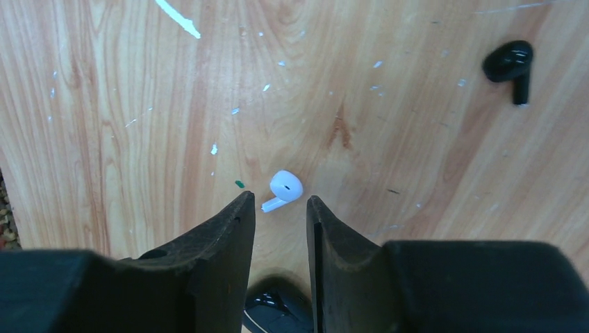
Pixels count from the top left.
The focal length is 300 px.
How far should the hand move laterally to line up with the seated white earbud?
My estimate is 0.2 cm right.

